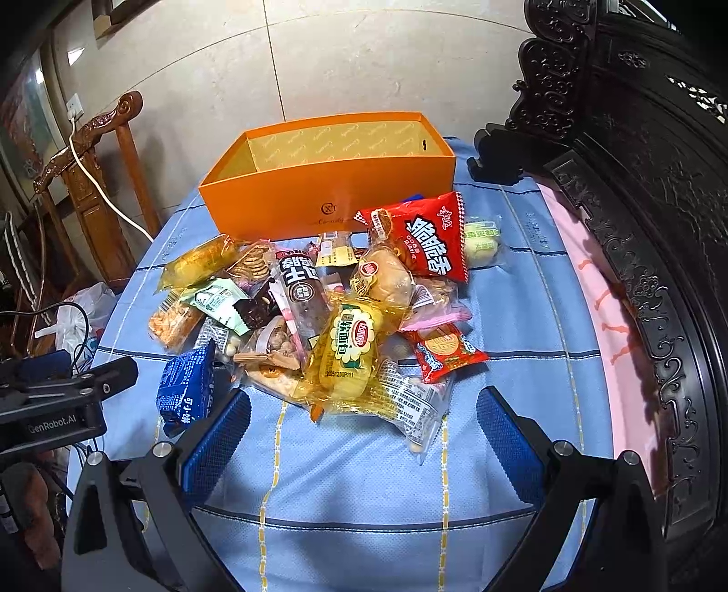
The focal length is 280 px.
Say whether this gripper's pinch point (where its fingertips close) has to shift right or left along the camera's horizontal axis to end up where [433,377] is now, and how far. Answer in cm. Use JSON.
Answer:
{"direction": "right", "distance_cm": 5.7}

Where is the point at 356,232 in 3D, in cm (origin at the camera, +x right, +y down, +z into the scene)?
(-1.4, -11.0, 38.5)

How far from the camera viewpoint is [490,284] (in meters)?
0.323

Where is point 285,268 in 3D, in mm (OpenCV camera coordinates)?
(-85, -44, 288)

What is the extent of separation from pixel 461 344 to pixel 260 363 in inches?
7.61

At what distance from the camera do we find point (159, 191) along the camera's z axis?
595 millimetres

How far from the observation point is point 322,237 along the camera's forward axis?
1.180 feet

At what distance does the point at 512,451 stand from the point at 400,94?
1.868 ft

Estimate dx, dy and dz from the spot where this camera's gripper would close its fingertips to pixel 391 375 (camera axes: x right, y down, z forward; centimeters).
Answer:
(1.9, 1.4, 8.6)

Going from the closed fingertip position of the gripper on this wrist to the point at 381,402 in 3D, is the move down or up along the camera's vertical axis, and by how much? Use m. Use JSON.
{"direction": "down", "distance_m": 0.032}

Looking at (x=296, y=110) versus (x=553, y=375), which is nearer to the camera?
(x=553, y=375)

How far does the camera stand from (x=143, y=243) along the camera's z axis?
766 millimetres

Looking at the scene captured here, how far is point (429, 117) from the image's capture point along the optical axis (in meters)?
0.449

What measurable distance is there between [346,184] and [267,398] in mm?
260

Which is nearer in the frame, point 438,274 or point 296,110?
point 438,274

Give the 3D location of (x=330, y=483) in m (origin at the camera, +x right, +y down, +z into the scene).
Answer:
(-0.031, 0.152, 0.212)

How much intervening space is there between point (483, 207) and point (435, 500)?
0.420 metres

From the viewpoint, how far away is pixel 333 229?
1.245ft

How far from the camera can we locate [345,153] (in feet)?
1.571

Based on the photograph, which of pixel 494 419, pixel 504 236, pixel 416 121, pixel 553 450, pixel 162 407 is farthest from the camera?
pixel 416 121

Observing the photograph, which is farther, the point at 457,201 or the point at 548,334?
the point at 548,334

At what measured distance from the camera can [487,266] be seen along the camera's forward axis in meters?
0.340

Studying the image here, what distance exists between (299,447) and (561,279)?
1.256 feet

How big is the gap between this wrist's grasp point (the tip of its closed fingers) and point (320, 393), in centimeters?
9.0

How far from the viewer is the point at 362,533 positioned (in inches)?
7.25

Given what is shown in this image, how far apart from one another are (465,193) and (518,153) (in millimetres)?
142

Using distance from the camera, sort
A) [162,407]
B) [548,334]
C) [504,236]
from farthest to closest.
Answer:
[504,236]
[548,334]
[162,407]
